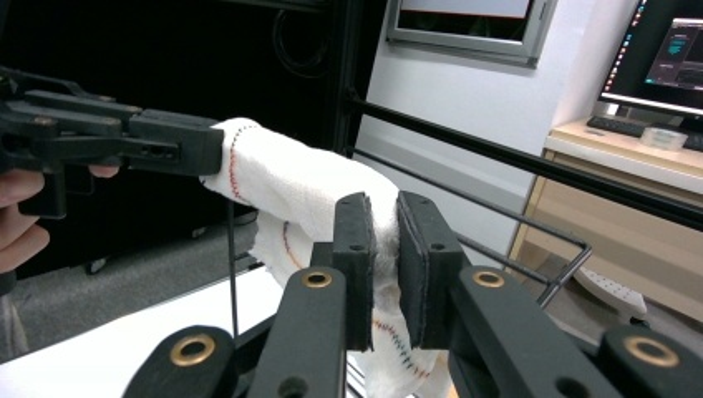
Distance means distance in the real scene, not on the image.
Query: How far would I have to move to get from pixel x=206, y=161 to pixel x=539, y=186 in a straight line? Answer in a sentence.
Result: Pixel x=206, y=161 and pixel x=539, y=186 sit about 1302mm from each other.
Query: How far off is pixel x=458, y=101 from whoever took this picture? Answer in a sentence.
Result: The camera sees pixel x=458, y=101 at a depth of 1352mm.
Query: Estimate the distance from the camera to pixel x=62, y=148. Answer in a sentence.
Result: The distance between the lens and pixel x=62, y=148 is 140mm.
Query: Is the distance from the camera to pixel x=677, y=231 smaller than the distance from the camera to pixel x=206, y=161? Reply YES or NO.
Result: NO
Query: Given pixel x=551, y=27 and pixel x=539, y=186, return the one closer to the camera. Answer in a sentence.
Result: Of the two, pixel x=551, y=27 and pixel x=539, y=186, the one nearest the camera is pixel x=551, y=27.
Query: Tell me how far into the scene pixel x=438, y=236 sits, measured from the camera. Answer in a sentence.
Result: Pixel x=438, y=236 appears at a camera distance of 84mm.
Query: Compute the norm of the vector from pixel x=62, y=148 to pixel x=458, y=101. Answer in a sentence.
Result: Measured point to point, pixel x=62, y=148 and pixel x=458, y=101 are 1362mm apart.
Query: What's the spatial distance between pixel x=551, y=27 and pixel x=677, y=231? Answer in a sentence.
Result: The direct distance between pixel x=551, y=27 and pixel x=677, y=231 works out to 696mm.
